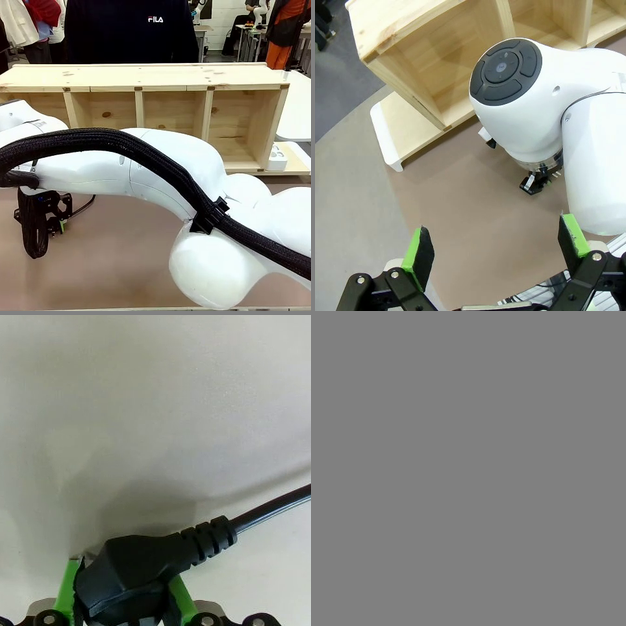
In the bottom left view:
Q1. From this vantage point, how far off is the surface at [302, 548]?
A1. 16.4 cm

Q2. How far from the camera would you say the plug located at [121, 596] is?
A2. 11.0 cm

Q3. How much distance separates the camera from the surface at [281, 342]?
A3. 11.7 cm

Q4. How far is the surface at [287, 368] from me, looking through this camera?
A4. 12.1 cm

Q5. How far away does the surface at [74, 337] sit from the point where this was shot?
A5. 10.8 cm

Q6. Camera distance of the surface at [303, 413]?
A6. 13.0 cm

